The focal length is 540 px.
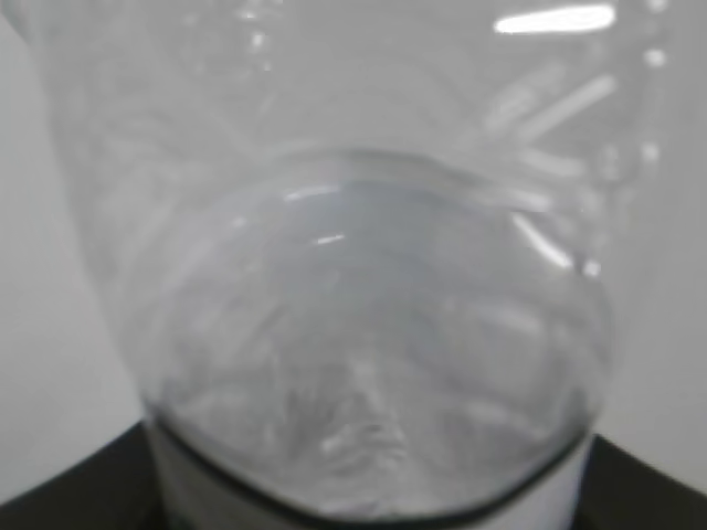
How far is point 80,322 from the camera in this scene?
32.6 centimetres

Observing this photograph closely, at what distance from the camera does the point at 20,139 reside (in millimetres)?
374

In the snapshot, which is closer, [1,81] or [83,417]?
[83,417]

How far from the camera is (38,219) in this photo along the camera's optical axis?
34.7 centimetres

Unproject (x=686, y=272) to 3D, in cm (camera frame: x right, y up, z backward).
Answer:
(23.3, -1.9, -38.5)

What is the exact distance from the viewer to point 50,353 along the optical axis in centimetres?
29.9

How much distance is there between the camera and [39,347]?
29.6cm

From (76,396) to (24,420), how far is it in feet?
0.10

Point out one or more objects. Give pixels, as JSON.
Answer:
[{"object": "bottle", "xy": [366, 133]}]

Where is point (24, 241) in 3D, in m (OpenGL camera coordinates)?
(-0.200, 0.002, -0.329)

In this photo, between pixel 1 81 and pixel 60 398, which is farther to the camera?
pixel 1 81

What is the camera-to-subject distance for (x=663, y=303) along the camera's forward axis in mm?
386

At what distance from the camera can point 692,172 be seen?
0.39 metres

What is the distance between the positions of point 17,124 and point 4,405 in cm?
21.1

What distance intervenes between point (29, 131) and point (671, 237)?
45.8 centimetres

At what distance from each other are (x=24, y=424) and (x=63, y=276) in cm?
10.1

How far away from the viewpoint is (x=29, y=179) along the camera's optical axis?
1.180 ft
